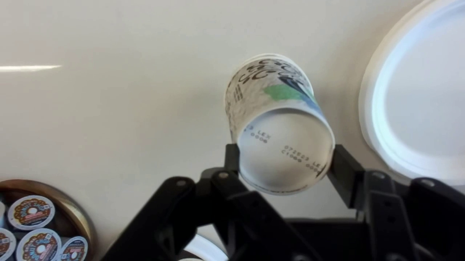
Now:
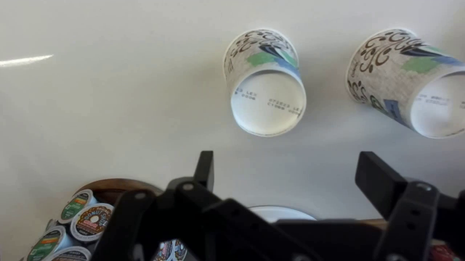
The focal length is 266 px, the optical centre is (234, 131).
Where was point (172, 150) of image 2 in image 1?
[78, 158]
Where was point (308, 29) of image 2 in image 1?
[196, 58]
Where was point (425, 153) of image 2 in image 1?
[320, 190]
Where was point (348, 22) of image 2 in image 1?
[231, 55]
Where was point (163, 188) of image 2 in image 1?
[71, 195]
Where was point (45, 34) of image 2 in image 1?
out of view
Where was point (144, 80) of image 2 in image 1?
[51, 89]
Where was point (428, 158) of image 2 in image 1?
[324, 195]
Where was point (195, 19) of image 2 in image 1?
[95, 38]
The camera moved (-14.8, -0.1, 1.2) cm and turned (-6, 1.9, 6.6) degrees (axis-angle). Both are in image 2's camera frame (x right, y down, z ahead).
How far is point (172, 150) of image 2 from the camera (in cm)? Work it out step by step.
In image 1: (78, 158)
Lens distortion: small
Corrected for the turn = (78, 158) rotated by (6, -1.9, -6.6) degrees = (70, 149)
Parallax in x = 70 − 172 = -102 px
Pixels from centre = 70 − 234 = -164 px
Depth = (focal length × move right − pixels from centre × move ahead) ÷ parallax = (266 × (-14.8) − (-164) × 1.2) ÷ (-102) = (-3936.8 − (-196.8)) ÷ (-102) = -3740 ÷ (-102) = 36.7 cm
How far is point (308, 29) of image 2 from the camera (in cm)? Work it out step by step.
In image 1: (196, 58)
Lens distortion: small
Corrected for the turn = (196, 58) rotated by (6, -1.9, -6.6) degrees = (175, 32)
Parallax in x = 175 − 308 = -133 px
Pixels from centre = 175 − 234 = -59 px
Depth = (focal length × move right − pixels from centre × move ahead) ÷ parallax = (266 × (-14.8) − (-59) × 1.2) ÷ (-133) = (-3936.8 − (-70.8)) ÷ (-133) = -3866 ÷ (-133) = 29.1 cm
